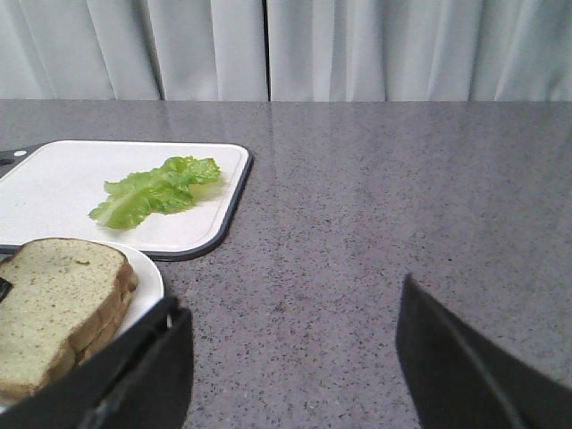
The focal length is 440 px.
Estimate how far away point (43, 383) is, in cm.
27.8
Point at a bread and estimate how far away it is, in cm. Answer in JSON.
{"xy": [64, 307], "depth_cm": 32.2}
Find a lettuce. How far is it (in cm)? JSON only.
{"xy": [159, 189], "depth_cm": 49.7}
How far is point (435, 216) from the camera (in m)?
0.471
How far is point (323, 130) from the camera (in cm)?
66.8
